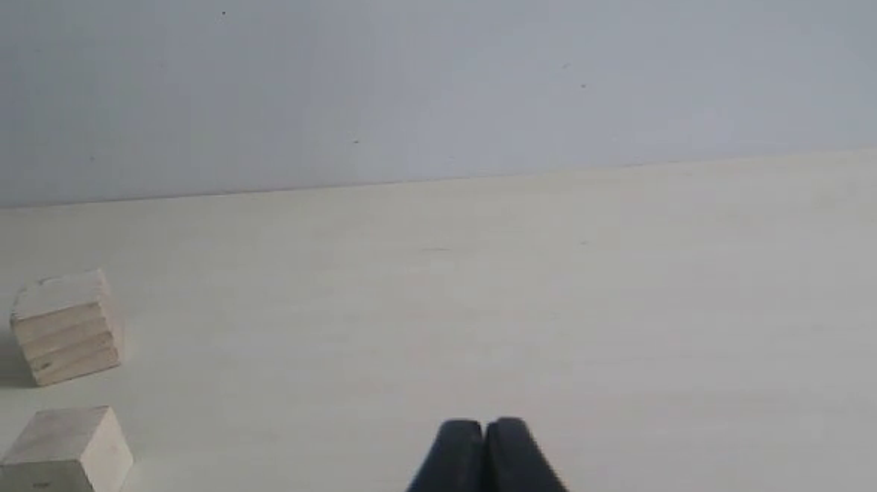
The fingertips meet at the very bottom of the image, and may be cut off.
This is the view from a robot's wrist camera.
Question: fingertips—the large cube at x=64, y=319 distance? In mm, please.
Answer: Roughly 420 mm.

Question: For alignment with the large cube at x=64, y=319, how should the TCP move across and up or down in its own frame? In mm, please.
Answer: Left 250 mm / down 114 mm.

